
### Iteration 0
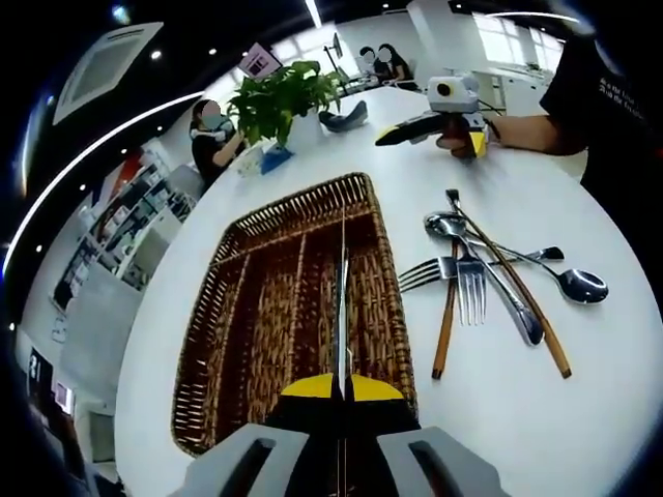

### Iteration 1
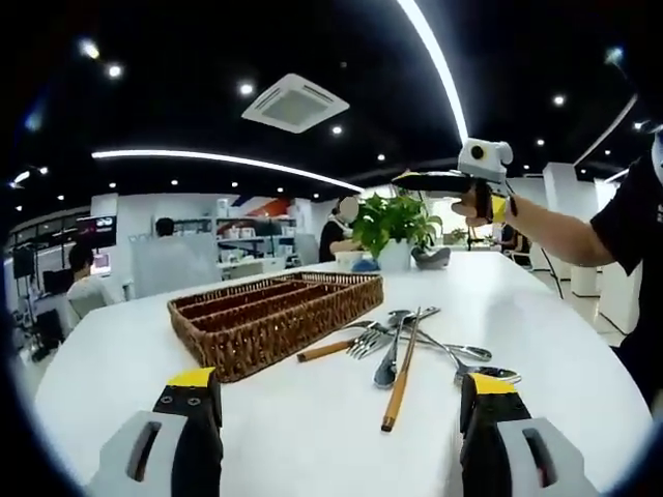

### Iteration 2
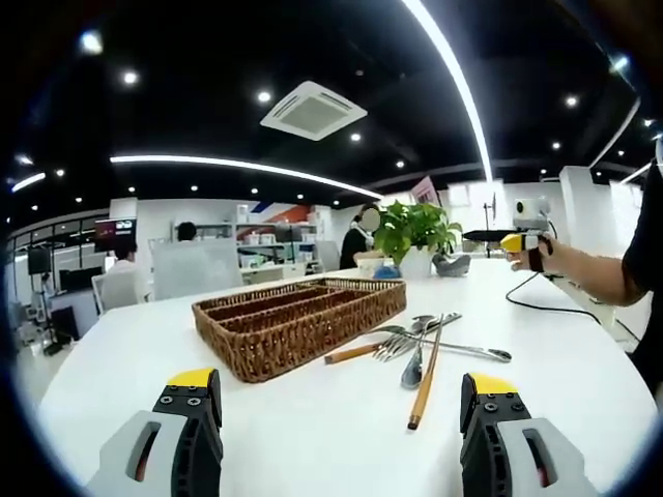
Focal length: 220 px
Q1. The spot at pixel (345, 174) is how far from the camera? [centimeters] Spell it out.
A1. four hundred thirty-five centimetres

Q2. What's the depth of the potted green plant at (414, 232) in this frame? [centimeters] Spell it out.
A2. seventy-six centimetres

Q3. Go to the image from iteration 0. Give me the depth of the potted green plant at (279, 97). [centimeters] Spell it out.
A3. forty-two centimetres

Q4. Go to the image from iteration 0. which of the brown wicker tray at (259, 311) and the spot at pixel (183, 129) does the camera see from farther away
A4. the spot at pixel (183, 129)

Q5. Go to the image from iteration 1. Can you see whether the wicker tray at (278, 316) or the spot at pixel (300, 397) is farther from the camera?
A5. the wicker tray at (278, 316)

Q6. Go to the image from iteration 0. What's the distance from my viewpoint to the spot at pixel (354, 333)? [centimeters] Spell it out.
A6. nineteen centimetres

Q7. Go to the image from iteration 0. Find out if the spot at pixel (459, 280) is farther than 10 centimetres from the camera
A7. yes

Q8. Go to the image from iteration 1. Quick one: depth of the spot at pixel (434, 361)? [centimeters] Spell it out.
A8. nineteen centimetres

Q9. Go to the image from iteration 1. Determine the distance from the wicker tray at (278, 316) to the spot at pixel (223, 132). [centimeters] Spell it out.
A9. three hundred thirty-one centimetres

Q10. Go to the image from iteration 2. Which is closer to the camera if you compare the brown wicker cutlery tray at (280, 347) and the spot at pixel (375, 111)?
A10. the brown wicker cutlery tray at (280, 347)

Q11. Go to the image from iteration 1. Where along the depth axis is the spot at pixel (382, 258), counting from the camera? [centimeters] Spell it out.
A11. eighty-five centimetres

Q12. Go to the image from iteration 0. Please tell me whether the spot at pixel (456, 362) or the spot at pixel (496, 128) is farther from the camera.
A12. the spot at pixel (496, 128)

